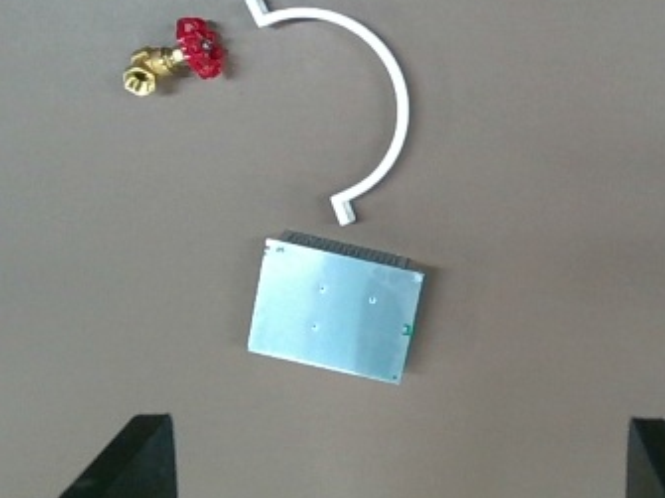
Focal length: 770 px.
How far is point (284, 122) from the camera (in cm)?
64.1
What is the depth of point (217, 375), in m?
0.68
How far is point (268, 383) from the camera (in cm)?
67.6
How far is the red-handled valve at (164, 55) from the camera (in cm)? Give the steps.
Real size: about 7.4 cm
Opposite edges: (130, 65), (221, 41)
Apparent size = sqrt((221 - 130)^2 + (65 - 41)^2) = 94 px
Distance = focal length * real size / apparent size = 770 * 7.4 / 94 = 60.6 cm
